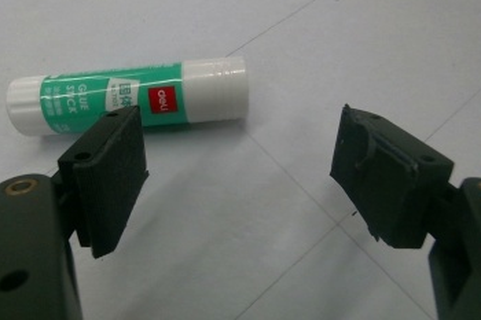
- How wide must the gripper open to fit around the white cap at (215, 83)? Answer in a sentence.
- I'd say 27 millimetres.
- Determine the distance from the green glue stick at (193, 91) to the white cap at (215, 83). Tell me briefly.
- 9 millimetres
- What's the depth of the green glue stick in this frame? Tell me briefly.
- 119 millimetres.
